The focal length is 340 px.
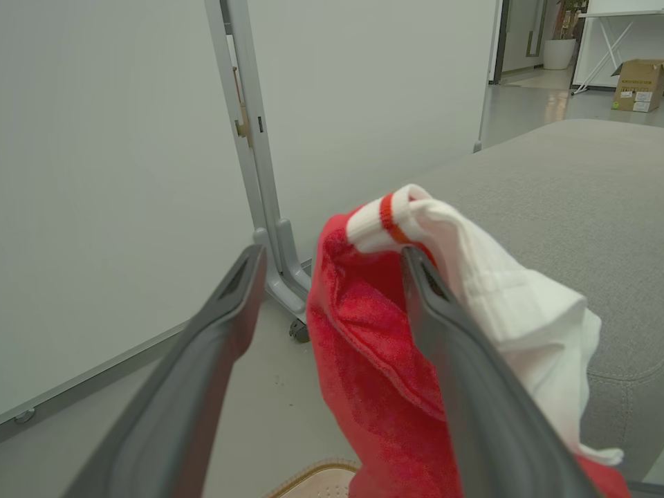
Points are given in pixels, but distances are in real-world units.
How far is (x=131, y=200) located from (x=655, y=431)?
0.827m

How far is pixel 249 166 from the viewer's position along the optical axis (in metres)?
0.775

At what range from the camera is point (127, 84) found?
56.5cm

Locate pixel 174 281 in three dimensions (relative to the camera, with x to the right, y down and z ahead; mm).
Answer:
(-355, 73, 758)

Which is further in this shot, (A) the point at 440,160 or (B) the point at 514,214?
(A) the point at 440,160

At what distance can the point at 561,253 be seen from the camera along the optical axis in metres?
0.464

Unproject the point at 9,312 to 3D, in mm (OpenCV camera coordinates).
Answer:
(-575, 115, 571)

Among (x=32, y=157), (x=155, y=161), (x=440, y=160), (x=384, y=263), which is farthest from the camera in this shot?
(x=440, y=160)

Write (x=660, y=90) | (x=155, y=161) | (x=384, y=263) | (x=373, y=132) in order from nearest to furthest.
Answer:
1. (x=384, y=263)
2. (x=155, y=161)
3. (x=373, y=132)
4. (x=660, y=90)

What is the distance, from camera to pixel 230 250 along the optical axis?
821 mm

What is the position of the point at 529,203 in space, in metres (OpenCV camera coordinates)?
(0.338, -0.078, 0.580)

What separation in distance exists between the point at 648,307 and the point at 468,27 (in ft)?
3.452

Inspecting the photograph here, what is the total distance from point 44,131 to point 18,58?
0.109 metres

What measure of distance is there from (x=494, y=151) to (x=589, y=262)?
46.7cm

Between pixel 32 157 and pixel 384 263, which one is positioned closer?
pixel 384 263

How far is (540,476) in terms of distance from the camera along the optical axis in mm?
51

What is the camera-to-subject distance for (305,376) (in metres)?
0.749

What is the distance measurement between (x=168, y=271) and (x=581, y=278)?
2.435 ft

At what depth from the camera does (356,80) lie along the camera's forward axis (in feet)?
2.860

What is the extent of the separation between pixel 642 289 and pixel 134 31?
836 mm

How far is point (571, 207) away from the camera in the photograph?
56.2 centimetres

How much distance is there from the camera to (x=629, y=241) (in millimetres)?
478

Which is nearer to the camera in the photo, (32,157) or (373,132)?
(32,157)
